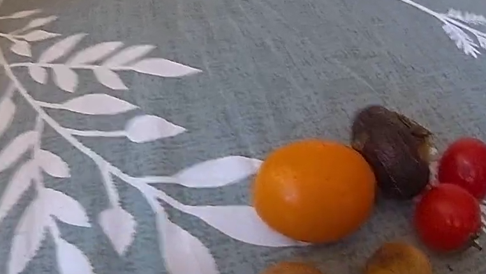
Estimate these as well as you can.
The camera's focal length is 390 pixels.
### If the red fruit at [469, 163] should be pushed toward the orange at [312, 188], do the fingers go on its right or left side in the camera image?
right

### Suppose the red fruit at [469, 163] is to be moved into the orange at [312, 188]'s column of the photo. Is the needed shift toward the right?
no

